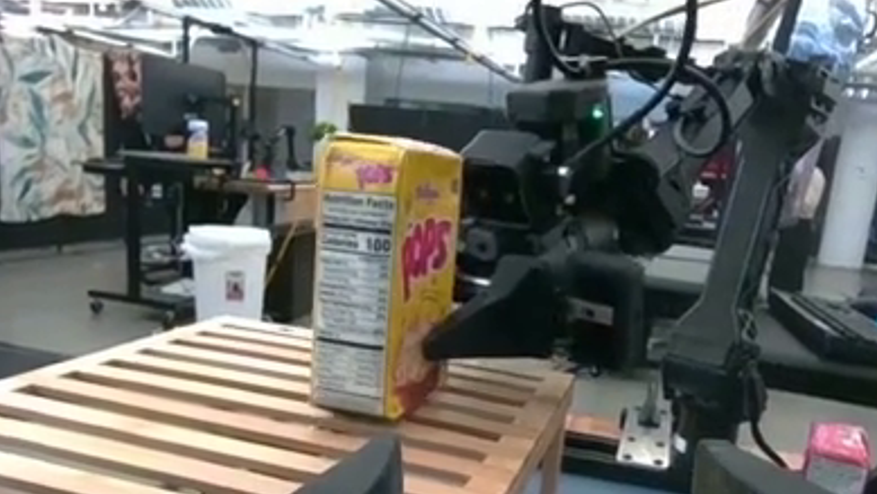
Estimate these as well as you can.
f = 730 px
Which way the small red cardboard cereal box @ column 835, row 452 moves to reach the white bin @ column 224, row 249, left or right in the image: left.
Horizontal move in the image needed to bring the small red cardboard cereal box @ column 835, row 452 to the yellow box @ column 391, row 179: left.
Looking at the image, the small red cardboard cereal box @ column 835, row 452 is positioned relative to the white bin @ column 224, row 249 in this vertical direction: down.
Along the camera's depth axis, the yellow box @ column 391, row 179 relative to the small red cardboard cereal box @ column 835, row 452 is closer.
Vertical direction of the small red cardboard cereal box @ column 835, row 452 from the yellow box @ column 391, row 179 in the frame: down
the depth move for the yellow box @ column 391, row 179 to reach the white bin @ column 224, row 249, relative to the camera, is farther
